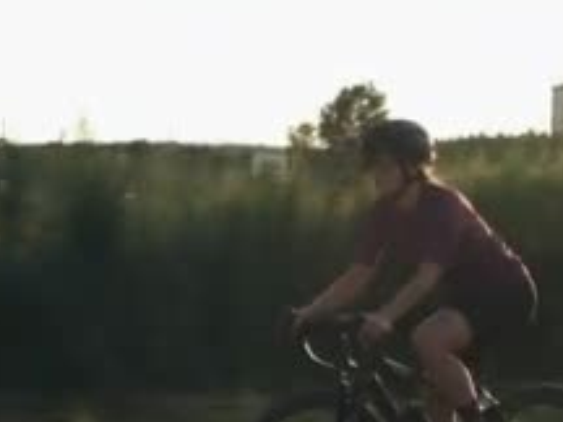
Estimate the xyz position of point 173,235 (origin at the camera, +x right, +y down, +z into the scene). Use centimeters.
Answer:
(-115, 26, 2550)

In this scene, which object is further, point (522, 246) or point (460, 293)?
point (522, 246)

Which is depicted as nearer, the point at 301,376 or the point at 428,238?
the point at 428,238

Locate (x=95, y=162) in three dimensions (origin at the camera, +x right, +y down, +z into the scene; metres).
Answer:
(-1.96, -0.51, 25.28)

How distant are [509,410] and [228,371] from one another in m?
15.1

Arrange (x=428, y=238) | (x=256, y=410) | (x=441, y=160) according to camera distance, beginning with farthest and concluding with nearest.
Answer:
(x=441, y=160) > (x=256, y=410) > (x=428, y=238)

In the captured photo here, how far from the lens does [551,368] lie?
90.2ft

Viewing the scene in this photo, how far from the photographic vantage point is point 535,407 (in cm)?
1028

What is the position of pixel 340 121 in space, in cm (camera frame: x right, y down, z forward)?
(68, -104, 2791)

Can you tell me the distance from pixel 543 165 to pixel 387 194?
18425mm

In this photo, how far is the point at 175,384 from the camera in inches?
982

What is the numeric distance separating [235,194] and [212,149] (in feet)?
4.25

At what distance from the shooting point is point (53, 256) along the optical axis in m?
24.9

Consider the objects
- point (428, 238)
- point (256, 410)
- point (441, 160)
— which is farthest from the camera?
point (441, 160)

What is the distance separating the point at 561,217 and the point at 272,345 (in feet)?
13.8

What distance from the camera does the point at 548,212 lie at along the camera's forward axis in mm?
27453

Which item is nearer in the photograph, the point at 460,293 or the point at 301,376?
the point at 460,293

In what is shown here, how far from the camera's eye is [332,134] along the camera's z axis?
1089 inches

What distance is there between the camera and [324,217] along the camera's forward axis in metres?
26.2

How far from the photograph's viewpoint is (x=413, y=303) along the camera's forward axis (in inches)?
372

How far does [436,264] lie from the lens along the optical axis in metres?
9.53

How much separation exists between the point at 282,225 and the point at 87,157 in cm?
230

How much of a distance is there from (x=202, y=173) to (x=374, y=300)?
15.8 feet
